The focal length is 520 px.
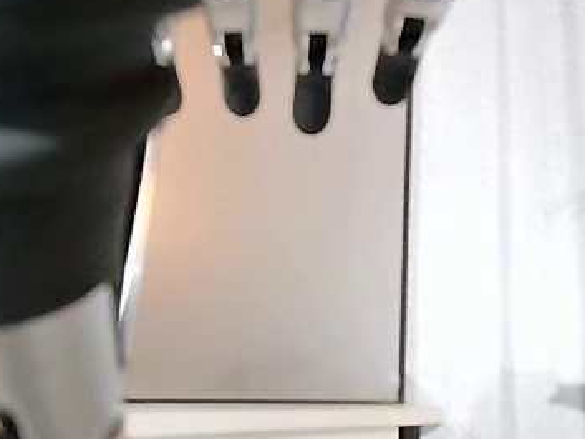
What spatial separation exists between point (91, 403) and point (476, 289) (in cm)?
72.9

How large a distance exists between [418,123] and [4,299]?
0.924 m

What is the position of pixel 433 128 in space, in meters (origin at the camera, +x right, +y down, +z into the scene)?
(0.237, -0.154, 0.922)

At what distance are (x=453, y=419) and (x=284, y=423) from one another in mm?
312

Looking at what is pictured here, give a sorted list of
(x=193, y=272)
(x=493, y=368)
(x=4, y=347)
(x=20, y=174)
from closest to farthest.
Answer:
(x=20, y=174), (x=4, y=347), (x=193, y=272), (x=493, y=368)

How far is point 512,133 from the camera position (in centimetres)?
81.6

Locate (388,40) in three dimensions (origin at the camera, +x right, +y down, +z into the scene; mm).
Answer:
(27, -50, 153)

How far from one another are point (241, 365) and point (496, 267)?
407 mm

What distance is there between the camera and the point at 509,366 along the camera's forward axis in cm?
70.4

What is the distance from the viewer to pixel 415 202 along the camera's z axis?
0.893 metres

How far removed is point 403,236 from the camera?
0.871 meters

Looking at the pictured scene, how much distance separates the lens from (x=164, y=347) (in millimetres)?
488

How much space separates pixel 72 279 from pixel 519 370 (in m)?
0.717

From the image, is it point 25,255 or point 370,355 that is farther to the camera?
point 370,355

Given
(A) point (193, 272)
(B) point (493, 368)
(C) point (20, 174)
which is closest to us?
(C) point (20, 174)

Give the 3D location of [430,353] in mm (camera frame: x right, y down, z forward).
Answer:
(201, 199, 784)

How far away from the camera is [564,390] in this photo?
65.6 centimetres

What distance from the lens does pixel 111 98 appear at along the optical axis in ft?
0.203

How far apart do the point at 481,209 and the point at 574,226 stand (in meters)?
0.128

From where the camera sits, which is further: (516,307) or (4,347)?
(516,307)

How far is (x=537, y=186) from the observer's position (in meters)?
0.764

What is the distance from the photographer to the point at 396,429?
691 millimetres

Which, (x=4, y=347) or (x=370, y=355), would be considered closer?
(x=4, y=347)
